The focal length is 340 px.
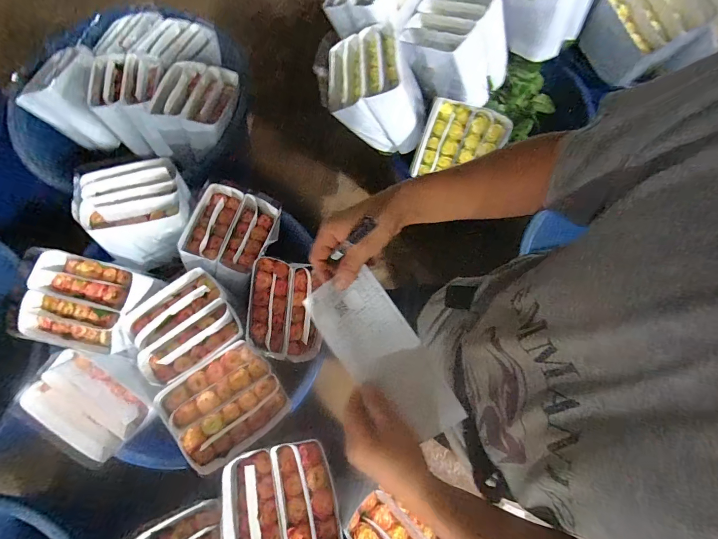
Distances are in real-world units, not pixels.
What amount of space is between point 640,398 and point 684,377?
2.8 centimetres

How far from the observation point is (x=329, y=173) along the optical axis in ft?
4.812

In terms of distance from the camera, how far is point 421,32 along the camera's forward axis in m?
0.830

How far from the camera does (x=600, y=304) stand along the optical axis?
0.231 m

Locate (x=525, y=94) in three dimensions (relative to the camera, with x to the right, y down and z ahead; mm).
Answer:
(499, -526, 1029)

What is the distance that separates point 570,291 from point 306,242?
0.707 metres

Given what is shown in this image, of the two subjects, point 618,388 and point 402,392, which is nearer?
point 618,388

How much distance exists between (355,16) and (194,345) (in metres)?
0.825

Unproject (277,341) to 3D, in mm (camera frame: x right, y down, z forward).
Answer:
(-193, 170, 812)

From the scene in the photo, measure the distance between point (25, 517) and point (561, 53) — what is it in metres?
1.675

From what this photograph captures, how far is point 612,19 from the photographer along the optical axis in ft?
2.847

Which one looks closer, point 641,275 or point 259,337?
point 641,275

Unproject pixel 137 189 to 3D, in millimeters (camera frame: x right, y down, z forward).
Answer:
(-483, -175, 750)

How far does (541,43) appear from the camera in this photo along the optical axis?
35.31 inches

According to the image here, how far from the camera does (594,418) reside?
0.761ft

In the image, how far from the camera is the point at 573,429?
0.810ft

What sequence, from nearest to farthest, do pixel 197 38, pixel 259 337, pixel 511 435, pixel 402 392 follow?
pixel 511 435
pixel 402 392
pixel 259 337
pixel 197 38

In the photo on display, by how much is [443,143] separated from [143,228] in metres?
0.710

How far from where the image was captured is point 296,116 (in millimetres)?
1451

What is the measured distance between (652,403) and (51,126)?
1.473 metres

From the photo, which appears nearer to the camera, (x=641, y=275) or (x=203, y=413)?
(x=641, y=275)

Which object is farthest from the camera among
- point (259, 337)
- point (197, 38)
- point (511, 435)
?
point (197, 38)

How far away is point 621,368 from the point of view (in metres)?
0.217
